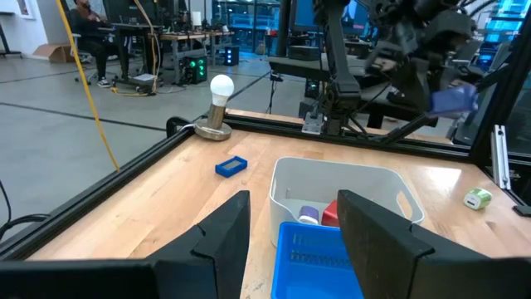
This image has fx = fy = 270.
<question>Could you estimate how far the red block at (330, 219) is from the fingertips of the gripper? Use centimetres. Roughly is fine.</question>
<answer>It's 31 centimetres.</answer>
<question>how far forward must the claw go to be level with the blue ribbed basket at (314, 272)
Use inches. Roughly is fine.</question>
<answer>7 inches or so.</answer>
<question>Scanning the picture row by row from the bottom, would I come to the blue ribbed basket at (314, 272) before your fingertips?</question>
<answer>Yes.</answer>
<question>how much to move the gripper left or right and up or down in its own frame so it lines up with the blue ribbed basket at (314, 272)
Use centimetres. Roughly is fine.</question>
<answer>Move the gripper 5 centimetres right and 20 centimetres down.</answer>
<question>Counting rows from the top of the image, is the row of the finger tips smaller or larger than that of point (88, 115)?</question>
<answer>The row number is larger for the finger tips.</answer>
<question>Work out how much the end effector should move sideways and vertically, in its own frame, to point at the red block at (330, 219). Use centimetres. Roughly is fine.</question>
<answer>In the gripper frame, pointing the fingers straight at the red block at (330, 219) calls for a shift of 8 centimetres right and 18 centimetres down.</answer>
